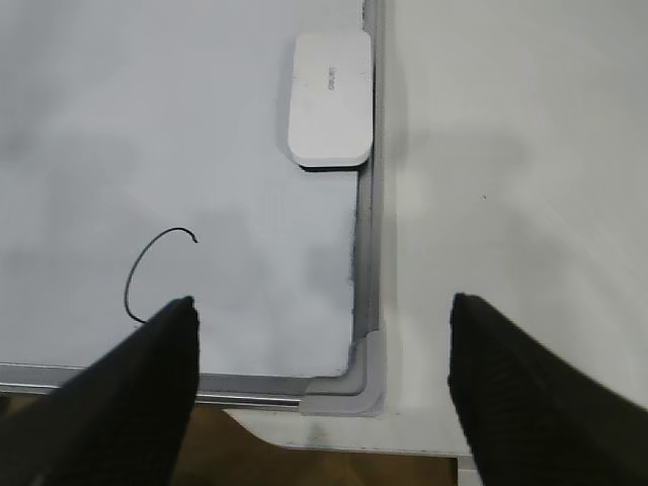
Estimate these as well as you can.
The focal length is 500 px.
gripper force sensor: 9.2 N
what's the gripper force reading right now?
The gripper force reads 9.2 N.
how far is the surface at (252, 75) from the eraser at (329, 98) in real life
9.4 cm
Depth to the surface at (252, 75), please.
41.9 cm
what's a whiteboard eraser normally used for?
It's used to wipe dry-erase marker off a whiteboard.
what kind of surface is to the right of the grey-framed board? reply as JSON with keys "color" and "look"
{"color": "white", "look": "smooth, flat tabletop-like surface"}
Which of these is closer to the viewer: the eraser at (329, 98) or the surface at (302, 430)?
the surface at (302, 430)
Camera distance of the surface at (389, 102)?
40.5 cm
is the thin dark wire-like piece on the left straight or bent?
It's bent into a curve.
